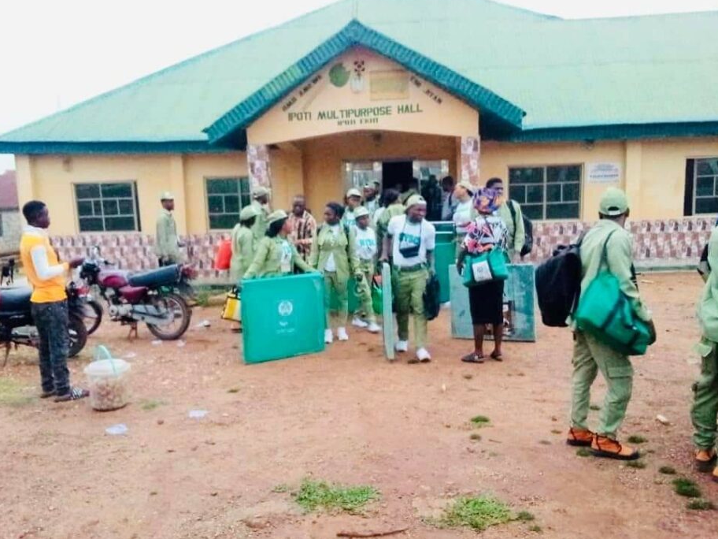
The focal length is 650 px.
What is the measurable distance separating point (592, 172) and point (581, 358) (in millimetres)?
8543

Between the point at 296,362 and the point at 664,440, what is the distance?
149 inches

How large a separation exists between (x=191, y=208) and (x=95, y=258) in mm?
4566

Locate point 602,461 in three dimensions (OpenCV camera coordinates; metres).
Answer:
(1.62, 1.28, 4.31)

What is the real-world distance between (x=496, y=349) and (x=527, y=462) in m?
2.57

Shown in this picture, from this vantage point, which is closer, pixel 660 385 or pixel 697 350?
pixel 697 350

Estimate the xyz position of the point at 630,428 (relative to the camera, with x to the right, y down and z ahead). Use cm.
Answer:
(204, 119, 486)

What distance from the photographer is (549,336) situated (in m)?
7.85

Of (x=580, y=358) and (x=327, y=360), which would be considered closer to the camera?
(x=580, y=358)

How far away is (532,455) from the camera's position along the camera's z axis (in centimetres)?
444

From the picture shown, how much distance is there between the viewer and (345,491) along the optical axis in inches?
158

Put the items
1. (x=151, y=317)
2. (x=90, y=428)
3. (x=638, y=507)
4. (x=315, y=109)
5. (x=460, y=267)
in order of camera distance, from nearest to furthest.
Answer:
1. (x=638, y=507)
2. (x=90, y=428)
3. (x=460, y=267)
4. (x=151, y=317)
5. (x=315, y=109)

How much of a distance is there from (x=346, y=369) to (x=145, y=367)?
2.26m

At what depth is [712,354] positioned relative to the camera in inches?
154

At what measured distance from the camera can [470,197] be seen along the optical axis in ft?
27.7

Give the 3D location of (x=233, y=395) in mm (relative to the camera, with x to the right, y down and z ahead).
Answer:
(-1172, 1179, 6066)

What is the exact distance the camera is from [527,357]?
6.95m

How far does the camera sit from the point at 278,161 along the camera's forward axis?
41.7ft

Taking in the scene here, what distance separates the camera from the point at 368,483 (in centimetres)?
413

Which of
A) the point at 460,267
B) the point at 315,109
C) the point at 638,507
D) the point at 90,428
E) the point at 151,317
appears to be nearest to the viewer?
the point at 638,507

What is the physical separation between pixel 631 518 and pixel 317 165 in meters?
10.4

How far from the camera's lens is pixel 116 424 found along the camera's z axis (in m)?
5.43

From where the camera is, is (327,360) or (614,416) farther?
(327,360)
